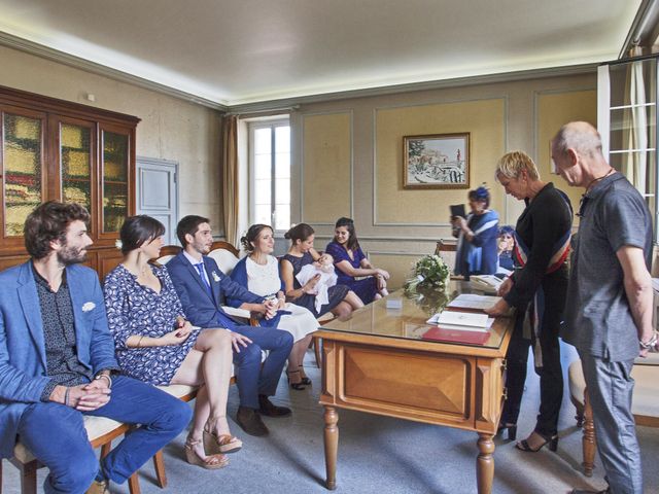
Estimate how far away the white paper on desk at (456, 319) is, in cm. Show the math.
Endpoints: (431, 317), (493, 321)
Real size ≈ 25.9 cm
Size in pixels = √((493 - 431)² + (321 - 317)²) = 62 px
Focal length ≈ 490 px
Depth = focal length · real size / size in pixels = 490 · 25.9 / 62 = 204.7 cm
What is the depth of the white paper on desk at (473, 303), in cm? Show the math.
Endpoints: (446, 306), (500, 298)
Real size ≈ 27.7 cm
Size in pixels = √((500 - 446)² + (306 - 298)²) = 55 px
Depth = focal length · real size / size in pixels = 490 · 27.7 / 55 = 246.8 cm
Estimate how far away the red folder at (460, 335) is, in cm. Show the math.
Endpoints: (424, 332), (488, 338)
Real size ≈ 24.3 cm
Size in pixels = √((488 - 424)² + (338 - 332)²) = 64 px
Depth = focal length · real size / size in pixels = 490 · 24.3 / 64 = 186.0 cm
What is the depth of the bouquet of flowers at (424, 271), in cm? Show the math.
Endpoints: (407, 280), (449, 280)
Real size ≈ 26.7 cm
Size in pixels = 449 - 407 = 42 px
Depth = focal length · real size / size in pixels = 490 · 26.7 / 42 = 311.5 cm
